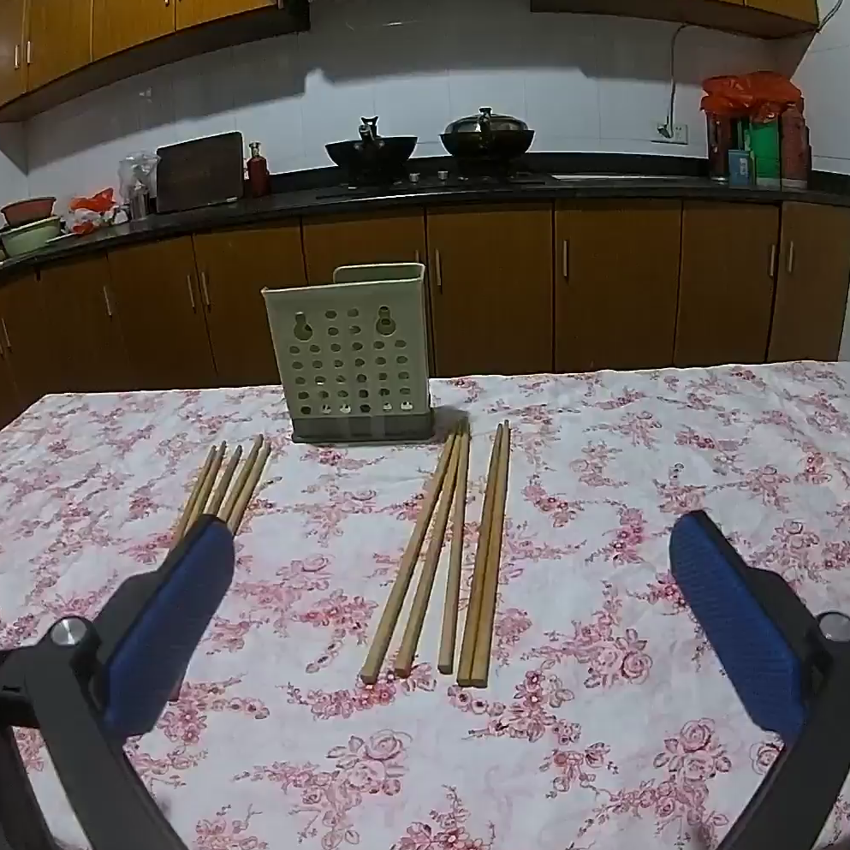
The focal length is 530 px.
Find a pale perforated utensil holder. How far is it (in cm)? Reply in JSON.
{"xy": [351, 350], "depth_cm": 43.3}
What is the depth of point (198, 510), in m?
0.36
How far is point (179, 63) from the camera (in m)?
1.78
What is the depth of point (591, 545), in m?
0.33
